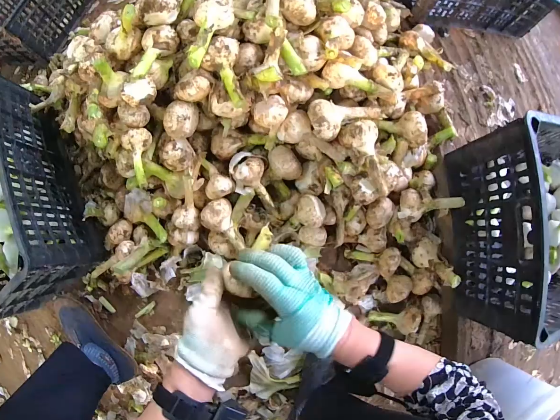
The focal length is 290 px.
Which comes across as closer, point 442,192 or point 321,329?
point 321,329

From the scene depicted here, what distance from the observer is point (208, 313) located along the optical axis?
0.928ft

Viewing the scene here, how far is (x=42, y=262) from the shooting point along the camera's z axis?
309 mm

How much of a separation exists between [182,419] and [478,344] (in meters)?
0.558

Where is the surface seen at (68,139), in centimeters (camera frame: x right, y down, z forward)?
(-46.4, -15.8, 50.5)

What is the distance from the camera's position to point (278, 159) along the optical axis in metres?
0.449

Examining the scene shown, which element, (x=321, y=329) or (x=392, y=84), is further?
(x=392, y=84)

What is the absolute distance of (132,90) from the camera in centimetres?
31.2

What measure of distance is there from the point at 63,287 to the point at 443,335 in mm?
820

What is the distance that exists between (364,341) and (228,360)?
152 mm

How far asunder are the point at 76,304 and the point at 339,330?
533 millimetres

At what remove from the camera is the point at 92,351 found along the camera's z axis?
42.3 cm

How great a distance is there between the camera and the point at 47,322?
509mm

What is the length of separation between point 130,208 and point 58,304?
0.305m

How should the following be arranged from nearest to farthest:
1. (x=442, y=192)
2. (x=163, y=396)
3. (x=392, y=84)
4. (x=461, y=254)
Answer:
(x=163, y=396) → (x=392, y=84) → (x=461, y=254) → (x=442, y=192)

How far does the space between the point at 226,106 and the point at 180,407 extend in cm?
37.4

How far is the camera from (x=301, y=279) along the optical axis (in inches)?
11.64

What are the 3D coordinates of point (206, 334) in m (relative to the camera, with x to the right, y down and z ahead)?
(-0.074, 0.127, 0.271)

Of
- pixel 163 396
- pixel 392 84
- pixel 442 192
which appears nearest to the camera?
pixel 163 396

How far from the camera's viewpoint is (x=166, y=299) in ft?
1.657

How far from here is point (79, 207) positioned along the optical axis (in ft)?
1.641

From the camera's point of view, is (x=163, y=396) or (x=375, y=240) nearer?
(x=163, y=396)

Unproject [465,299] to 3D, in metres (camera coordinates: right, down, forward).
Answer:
(0.331, 0.155, 0.421)
